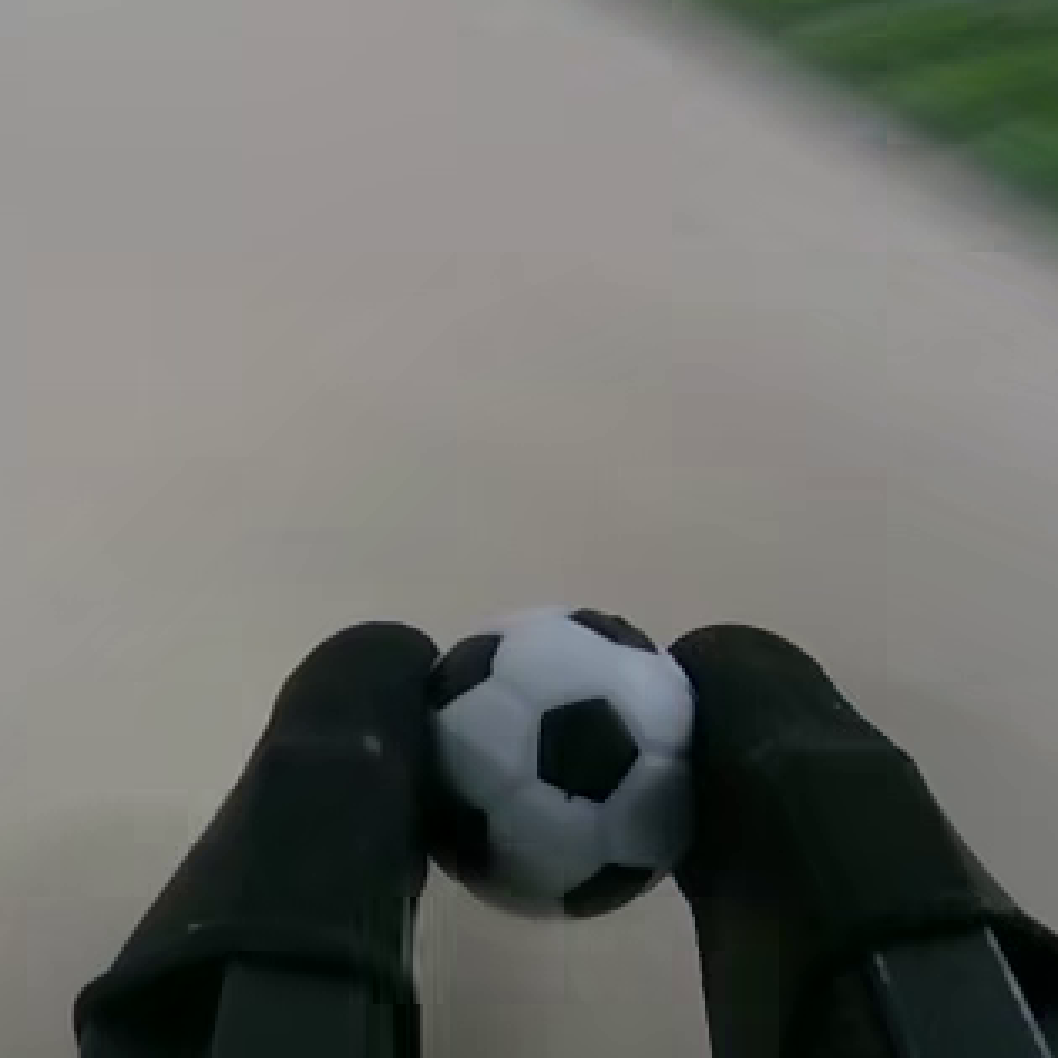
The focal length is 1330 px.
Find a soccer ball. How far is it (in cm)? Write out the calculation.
Pixel: (555, 754)
Edges: (562, 612), (562, 915)
Apparent span = 915 - 612 = 303 px
True span ≈ 2.0 cm
Depth = focal length × true span / apparent span = 1330 × 2.0 / 303 = 8.8 cm
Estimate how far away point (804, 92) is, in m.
0.24
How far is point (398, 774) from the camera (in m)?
0.07
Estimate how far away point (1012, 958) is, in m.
0.07
